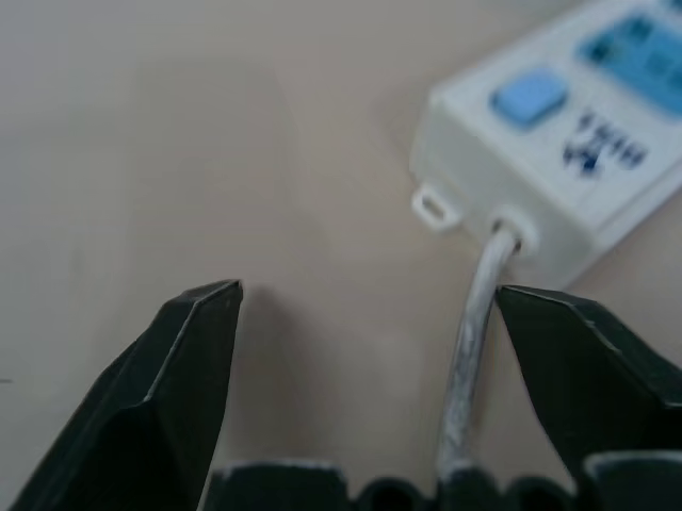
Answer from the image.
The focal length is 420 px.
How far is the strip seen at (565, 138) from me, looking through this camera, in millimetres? About 108 millimetres.
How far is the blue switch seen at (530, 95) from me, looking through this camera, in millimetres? About 111 millimetres.
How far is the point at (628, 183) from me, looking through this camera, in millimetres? About 102 millimetres.
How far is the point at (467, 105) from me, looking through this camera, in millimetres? About 111 millimetres.
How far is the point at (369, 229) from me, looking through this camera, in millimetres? About 124 millimetres.
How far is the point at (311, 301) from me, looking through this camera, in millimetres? About 113 millimetres.
